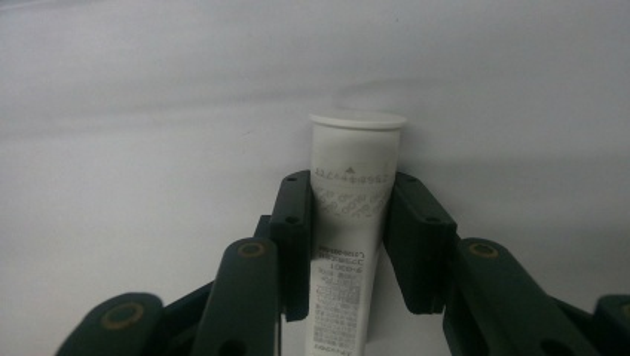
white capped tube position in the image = (355, 156)
